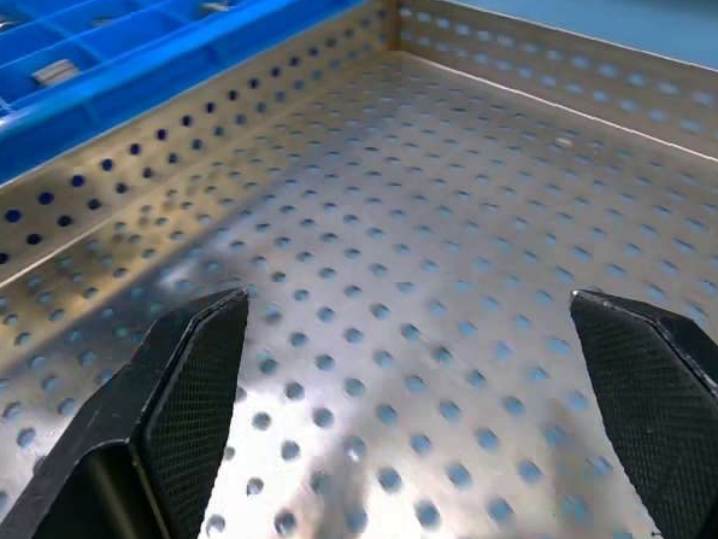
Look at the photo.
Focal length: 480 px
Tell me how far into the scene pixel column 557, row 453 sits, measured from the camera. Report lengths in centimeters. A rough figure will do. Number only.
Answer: 15
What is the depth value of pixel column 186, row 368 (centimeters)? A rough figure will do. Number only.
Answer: 7
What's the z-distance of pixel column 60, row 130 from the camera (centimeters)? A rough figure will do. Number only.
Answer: 20
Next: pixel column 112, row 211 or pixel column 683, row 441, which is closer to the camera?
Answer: pixel column 683, row 441
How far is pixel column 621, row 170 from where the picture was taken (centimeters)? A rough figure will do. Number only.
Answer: 23
